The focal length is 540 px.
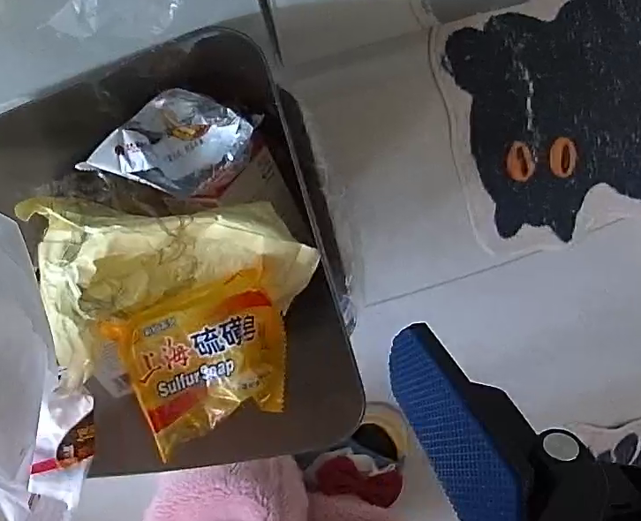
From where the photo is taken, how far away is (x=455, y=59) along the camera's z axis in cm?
56.5

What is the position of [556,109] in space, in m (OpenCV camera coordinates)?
(0.288, -0.160, 0.584)

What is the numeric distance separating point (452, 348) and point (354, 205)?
21.5 cm

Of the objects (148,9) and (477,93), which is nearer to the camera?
(148,9)

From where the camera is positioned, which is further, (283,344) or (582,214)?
(582,214)

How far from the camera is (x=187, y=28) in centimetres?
20.4

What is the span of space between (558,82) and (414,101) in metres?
0.185

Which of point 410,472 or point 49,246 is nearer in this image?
point 49,246

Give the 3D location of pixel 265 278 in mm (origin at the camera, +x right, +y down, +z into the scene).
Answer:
(-29, 10, 288)

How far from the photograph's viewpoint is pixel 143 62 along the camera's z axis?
0.748 feet

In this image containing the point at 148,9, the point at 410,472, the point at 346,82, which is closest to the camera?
the point at 148,9

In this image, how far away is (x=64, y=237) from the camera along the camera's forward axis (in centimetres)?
24.4

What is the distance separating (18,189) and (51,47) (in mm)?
140

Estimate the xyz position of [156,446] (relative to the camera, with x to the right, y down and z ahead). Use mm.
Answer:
(-80, 100, 266)

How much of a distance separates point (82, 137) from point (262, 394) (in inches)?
6.65

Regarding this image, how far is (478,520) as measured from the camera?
8.2cm

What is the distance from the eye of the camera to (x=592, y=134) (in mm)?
593

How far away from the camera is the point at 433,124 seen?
0.582 meters

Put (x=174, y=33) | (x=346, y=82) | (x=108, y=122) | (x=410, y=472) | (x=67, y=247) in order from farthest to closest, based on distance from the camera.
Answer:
(x=410, y=472) → (x=346, y=82) → (x=108, y=122) → (x=67, y=247) → (x=174, y=33)

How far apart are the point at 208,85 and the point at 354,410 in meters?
0.177

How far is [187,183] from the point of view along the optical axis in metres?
0.274

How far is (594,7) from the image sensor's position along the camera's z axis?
55.7 cm
